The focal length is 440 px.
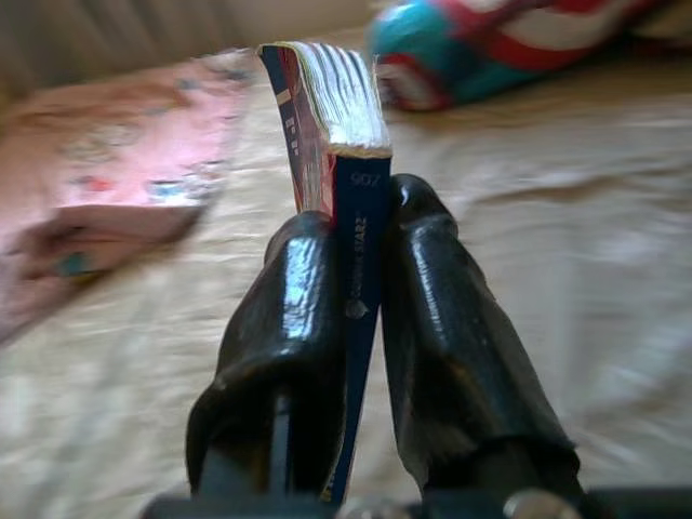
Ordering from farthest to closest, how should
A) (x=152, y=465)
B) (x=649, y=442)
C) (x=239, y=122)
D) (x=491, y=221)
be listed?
1. (x=239, y=122)
2. (x=491, y=221)
3. (x=152, y=465)
4. (x=649, y=442)

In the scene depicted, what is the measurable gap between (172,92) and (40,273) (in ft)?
2.036

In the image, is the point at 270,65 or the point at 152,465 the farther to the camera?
the point at 152,465

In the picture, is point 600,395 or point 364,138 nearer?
point 364,138

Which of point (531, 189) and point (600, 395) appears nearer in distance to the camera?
point (600, 395)

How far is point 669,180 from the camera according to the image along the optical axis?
1.875 feet

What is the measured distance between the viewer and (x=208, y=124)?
3.040 feet

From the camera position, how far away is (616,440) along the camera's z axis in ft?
1.198

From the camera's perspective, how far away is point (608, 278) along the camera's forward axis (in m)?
0.490

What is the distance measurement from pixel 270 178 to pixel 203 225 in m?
0.147

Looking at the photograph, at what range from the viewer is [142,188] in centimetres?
78.8

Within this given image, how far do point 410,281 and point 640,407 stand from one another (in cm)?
42.6

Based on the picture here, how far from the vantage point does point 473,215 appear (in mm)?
603

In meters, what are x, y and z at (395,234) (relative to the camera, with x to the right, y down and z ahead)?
(0.010, -0.004, 0.077)

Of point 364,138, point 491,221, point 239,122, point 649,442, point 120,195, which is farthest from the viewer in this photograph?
point 239,122

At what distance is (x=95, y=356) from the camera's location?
543 millimetres

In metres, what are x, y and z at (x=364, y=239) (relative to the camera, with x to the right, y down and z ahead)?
(0.004, -0.003, 0.084)

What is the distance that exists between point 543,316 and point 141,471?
0.449 m

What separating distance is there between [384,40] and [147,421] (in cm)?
70.3

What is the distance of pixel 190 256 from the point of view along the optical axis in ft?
2.147

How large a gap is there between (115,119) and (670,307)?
3.736ft

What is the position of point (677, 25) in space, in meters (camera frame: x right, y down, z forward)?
(0.541, -0.370, 0.685)

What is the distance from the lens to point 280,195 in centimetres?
72.9
